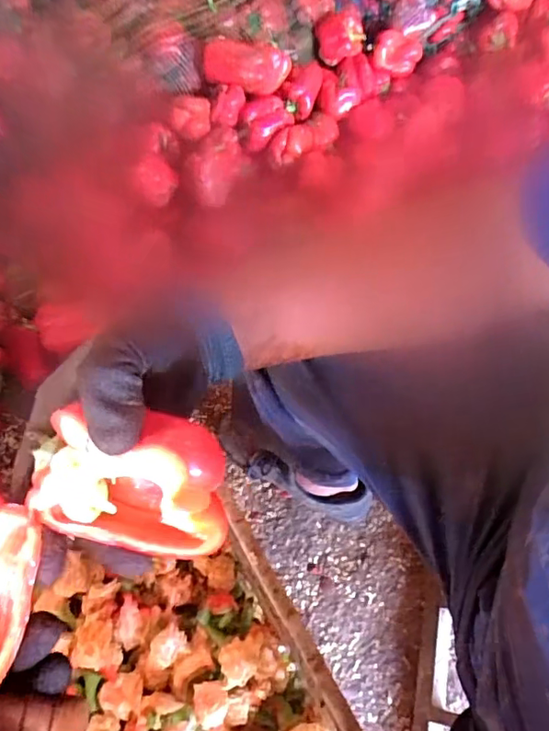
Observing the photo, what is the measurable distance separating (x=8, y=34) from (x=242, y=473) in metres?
0.899

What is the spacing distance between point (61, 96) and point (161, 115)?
0.206 metres

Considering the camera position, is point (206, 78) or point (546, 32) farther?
point (546, 32)

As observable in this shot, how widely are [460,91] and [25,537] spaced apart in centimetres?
127.1

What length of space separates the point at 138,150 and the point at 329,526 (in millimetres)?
820

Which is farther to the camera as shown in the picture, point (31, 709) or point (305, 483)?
point (305, 483)

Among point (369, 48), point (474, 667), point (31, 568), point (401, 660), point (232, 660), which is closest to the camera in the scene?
point (31, 568)

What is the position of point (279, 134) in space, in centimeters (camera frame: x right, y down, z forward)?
(0.9, -44.4, 104.6)

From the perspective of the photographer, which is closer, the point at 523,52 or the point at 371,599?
the point at 371,599

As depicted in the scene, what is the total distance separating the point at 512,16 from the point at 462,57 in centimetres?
14.2

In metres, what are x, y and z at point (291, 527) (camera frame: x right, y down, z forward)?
(0.026, 0.243, 0.815)

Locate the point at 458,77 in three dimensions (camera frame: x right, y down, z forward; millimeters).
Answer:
(410, -642, 1206)

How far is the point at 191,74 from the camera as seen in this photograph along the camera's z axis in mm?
1056

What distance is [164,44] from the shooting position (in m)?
1.034

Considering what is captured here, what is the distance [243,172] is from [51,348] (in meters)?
0.469

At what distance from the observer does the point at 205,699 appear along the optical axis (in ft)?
1.803

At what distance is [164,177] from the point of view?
1.022 metres

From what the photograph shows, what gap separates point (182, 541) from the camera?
0.279 m

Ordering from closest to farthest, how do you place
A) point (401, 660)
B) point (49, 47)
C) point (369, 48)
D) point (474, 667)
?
point (474, 667) < point (401, 660) < point (49, 47) < point (369, 48)

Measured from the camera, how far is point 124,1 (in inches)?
42.50

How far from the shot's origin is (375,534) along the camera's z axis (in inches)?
31.84

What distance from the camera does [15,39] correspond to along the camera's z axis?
1.008m

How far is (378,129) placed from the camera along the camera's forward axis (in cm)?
112.3
